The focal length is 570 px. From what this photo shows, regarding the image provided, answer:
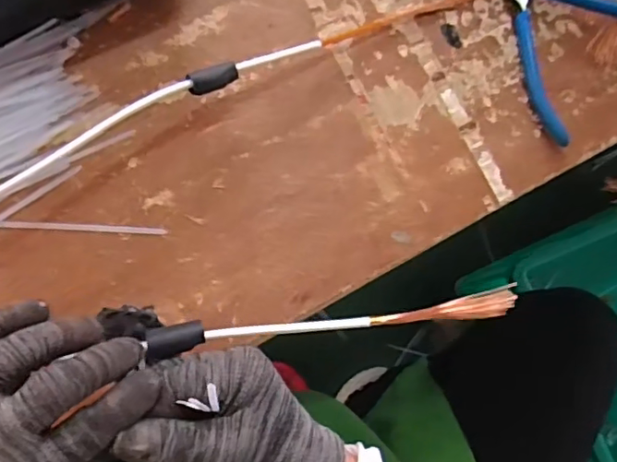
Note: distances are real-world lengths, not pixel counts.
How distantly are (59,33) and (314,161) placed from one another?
0.198 m

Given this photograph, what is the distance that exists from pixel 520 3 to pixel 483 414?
43.5cm

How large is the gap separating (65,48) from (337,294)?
0.843 feet

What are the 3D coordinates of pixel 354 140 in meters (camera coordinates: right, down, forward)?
(0.032, -0.064, 0.423)

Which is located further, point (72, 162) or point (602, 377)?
point (602, 377)

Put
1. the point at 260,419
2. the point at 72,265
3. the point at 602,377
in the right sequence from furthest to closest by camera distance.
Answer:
the point at 602,377 → the point at 72,265 → the point at 260,419

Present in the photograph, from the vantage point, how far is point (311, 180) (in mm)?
413

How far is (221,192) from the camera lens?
0.404 meters

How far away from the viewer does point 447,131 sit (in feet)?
1.415

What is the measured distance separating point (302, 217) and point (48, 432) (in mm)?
218

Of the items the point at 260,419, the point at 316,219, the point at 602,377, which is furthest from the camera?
the point at 602,377

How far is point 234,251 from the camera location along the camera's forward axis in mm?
396

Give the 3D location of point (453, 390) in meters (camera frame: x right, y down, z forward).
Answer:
(0.178, 0.197, 0.688)

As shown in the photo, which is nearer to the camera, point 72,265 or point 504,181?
point 72,265

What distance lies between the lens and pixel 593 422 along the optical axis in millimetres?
564

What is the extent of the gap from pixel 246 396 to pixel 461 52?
12.15 inches

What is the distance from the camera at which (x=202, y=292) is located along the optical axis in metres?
0.386

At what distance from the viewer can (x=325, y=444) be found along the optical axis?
0.306 metres

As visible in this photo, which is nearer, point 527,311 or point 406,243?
point 406,243

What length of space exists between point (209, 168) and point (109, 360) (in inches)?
6.88

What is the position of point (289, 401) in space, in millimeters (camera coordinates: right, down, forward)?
(-11, 94, 302)

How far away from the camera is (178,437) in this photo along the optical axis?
0.272 metres

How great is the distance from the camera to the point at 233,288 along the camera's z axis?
38.9 cm
